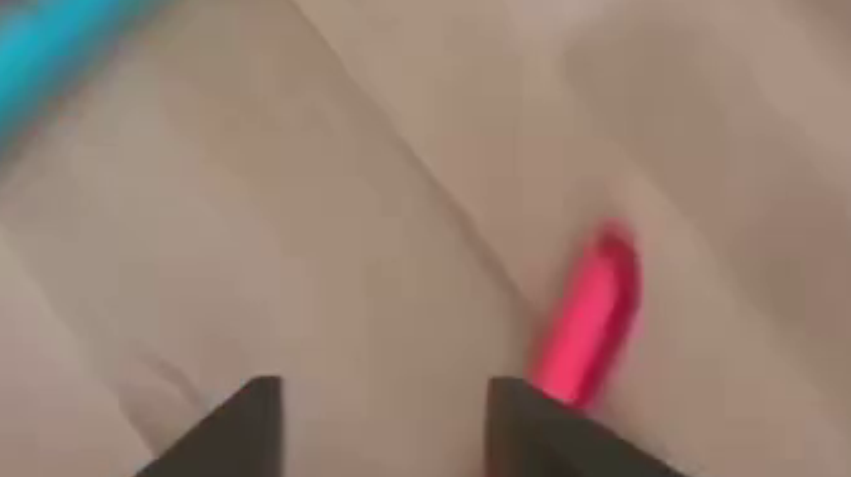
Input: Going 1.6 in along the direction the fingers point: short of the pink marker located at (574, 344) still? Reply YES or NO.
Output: YES
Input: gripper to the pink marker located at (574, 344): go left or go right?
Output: Confirmed: right.
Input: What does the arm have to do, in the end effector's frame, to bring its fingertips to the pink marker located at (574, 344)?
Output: It's 1.9 in to the right, 1.0 in down and 3.0 in forward in the gripper's frame.
